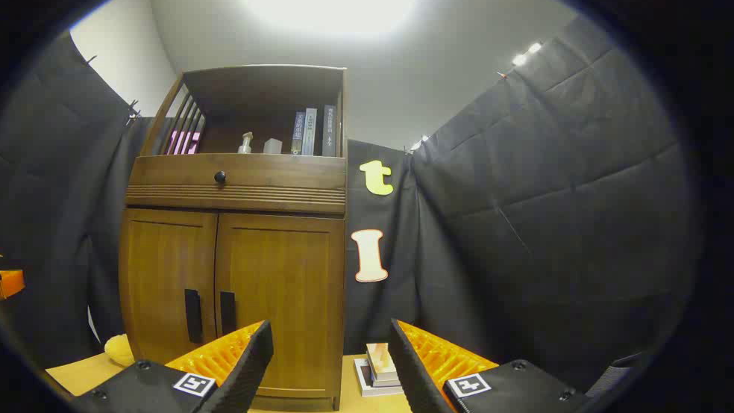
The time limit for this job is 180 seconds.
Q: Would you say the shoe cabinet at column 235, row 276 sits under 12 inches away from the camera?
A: nope
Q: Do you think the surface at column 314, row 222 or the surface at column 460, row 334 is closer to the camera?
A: surface at column 314, row 222
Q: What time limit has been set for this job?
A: 180 seconds.
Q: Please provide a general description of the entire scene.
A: A brown wooden cabinet with two closed doors and an open upper shelf stands before walls draped in dark fabric. Two letter-shaped decorations hang beside it, and a few items rest on the surface below. The orange and black fingers of a gripper extend into the lower part of the view.
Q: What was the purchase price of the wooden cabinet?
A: The photo cannot show this.
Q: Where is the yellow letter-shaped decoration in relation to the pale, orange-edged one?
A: The yellow decoration is above the pale, orange-edged one.
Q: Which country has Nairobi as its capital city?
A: Nairobi is the capital city of Kenya.
